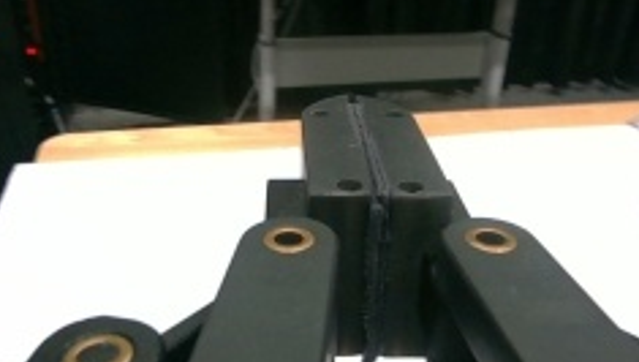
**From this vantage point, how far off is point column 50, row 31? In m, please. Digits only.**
1.95

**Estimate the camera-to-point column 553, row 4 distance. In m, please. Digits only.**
2.25

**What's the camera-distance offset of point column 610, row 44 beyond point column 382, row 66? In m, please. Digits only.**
0.32

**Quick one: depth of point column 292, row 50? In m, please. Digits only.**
1.92

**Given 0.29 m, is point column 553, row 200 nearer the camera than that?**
No

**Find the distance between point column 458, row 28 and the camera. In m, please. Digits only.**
2.28

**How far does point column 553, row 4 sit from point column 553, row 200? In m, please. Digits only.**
2.08

